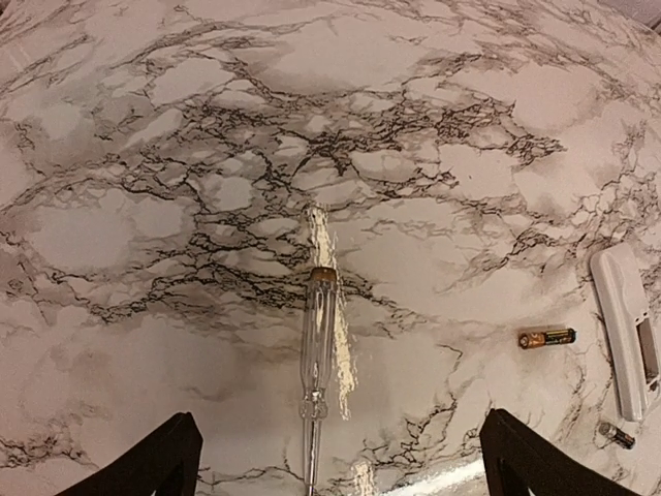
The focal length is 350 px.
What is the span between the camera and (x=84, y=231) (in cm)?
16.8

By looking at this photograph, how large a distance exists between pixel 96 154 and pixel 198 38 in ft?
0.381

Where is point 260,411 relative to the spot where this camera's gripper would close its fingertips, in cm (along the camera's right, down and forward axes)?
(-3.9, 2.4, 6.5)

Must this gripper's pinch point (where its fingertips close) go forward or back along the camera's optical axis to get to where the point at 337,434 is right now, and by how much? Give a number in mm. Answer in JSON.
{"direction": "forward", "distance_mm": 67}

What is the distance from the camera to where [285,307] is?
0.570 ft

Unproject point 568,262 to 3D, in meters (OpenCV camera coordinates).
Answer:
(0.160, 0.005, 0.205)

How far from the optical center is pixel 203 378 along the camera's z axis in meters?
0.158

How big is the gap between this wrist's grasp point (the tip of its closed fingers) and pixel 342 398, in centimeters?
7.4

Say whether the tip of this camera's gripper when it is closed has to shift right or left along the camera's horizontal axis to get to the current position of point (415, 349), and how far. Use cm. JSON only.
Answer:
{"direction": "right", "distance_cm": 4.0}

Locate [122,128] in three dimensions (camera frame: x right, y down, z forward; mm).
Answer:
(-140, -83, 188)

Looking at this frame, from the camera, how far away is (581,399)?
0.181 meters

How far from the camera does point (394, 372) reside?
17.2cm

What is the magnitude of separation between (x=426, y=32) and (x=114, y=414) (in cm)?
34.9

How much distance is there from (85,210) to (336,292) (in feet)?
0.519

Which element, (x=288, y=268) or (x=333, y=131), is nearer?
(x=288, y=268)

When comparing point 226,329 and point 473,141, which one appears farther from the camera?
point 473,141

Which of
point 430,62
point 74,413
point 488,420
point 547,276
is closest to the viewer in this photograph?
point 488,420

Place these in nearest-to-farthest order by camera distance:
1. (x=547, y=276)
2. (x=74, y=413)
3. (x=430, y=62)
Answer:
1. (x=74, y=413)
2. (x=547, y=276)
3. (x=430, y=62)

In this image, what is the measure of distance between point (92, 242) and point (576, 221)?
323mm

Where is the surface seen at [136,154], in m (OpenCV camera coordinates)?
(-0.123, -0.062, 0.185)

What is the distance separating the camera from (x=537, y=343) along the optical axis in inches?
6.96

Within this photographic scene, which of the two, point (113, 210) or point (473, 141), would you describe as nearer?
point (113, 210)

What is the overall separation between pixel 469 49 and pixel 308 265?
23.3 cm

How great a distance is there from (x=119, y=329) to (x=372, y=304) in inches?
5.37

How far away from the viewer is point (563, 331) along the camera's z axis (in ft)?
0.598

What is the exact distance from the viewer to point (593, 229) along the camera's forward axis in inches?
8.56

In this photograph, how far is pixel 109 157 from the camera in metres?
0.182
